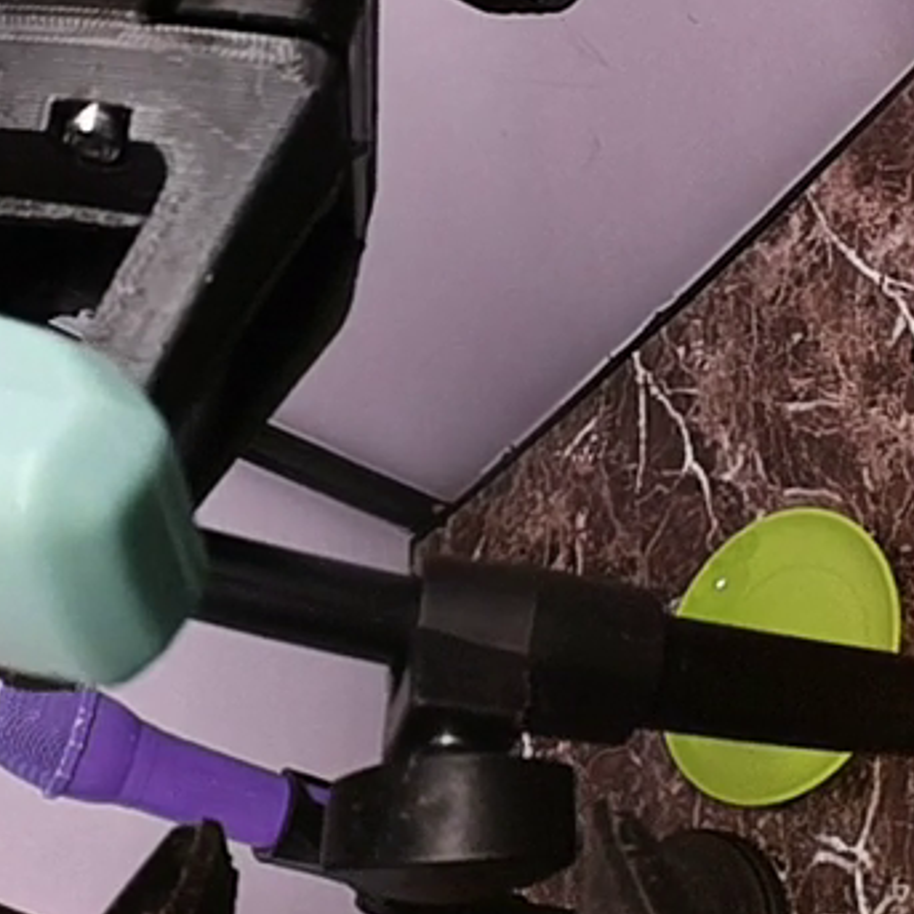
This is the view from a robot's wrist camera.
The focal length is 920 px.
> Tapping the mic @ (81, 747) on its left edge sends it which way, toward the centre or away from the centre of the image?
toward the centre
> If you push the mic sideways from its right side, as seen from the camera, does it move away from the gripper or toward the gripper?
away from the gripper
